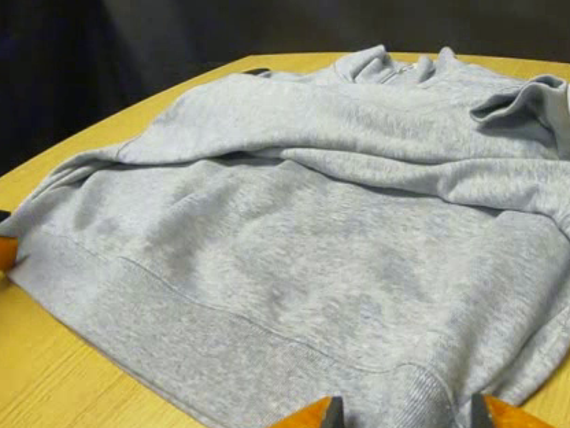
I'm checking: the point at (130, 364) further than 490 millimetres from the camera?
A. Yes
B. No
B.

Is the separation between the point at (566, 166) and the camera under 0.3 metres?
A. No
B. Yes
B.

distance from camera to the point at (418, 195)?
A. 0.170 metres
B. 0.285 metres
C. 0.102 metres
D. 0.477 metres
B.

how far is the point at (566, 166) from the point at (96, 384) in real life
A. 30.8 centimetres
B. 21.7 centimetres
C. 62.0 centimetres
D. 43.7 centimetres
A.

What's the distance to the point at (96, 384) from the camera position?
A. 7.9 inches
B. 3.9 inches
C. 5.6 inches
A.

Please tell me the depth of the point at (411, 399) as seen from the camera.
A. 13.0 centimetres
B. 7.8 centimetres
A.

